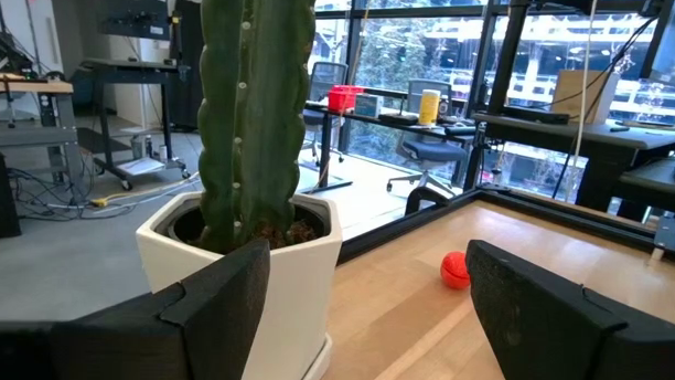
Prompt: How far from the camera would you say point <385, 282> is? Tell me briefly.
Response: Point <385, 282> has a depth from the camera of 0.44 m.

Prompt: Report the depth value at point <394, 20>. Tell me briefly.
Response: From where the picture was taken, point <394, 20> is about 3.76 m away.

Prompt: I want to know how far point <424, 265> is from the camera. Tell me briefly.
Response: The camera is separated from point <424, 265> by 0.48 m.

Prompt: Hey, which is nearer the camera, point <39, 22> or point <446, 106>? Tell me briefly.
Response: Of point <39, 22> and point <446, 106>, nearest the camera position is point <446, 106>.

